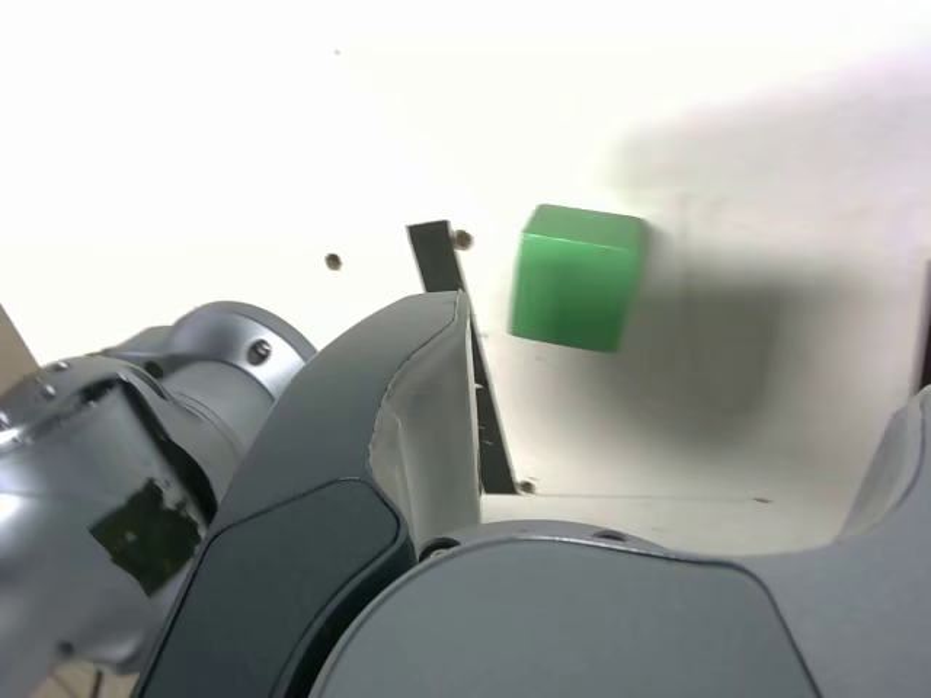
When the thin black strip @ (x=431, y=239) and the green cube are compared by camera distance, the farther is the thin black strip.
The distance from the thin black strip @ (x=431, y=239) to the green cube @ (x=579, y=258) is 7.8 centimeters.
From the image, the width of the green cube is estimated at 4.0 centimeters.
